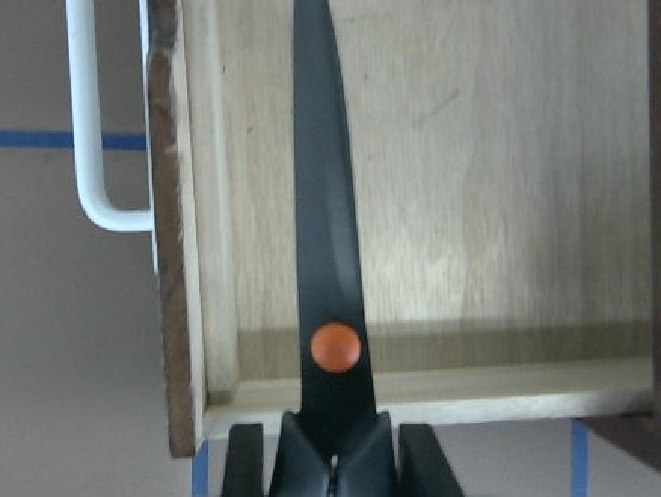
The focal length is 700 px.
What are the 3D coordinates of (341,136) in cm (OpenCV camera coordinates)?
(0.2, -2.5, 15.4)

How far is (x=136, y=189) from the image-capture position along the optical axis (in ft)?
1.344

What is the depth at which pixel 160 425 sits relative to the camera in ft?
1.380

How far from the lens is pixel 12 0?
392 millimetres

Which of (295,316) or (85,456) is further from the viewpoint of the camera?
(85,456)

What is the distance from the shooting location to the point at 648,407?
27.0cm

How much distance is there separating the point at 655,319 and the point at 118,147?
29.7 cm

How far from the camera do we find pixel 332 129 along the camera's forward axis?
0.153m

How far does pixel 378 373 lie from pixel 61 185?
8.77 inches

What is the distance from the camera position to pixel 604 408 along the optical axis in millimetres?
270

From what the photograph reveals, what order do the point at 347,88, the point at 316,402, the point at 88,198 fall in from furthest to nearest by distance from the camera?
the point at 347,88 > the point at 88,198 > the point at 316,402

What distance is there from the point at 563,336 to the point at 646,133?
96mm

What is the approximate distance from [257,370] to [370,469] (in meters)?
0.169

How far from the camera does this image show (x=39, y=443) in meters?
0.410

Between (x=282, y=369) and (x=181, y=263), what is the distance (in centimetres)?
8.8

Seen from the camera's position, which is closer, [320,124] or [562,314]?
[320,124]

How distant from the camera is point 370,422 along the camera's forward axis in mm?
148

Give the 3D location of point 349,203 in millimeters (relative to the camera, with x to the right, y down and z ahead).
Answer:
(4, -10, 154)

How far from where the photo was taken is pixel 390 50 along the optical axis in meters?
0.305

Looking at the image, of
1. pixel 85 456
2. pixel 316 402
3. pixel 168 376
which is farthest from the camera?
pixel 85 456

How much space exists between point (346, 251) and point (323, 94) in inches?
1.39

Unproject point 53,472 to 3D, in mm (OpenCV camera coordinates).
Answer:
(-165, 133, 412)

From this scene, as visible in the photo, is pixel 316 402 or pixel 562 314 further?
pixel 562 314
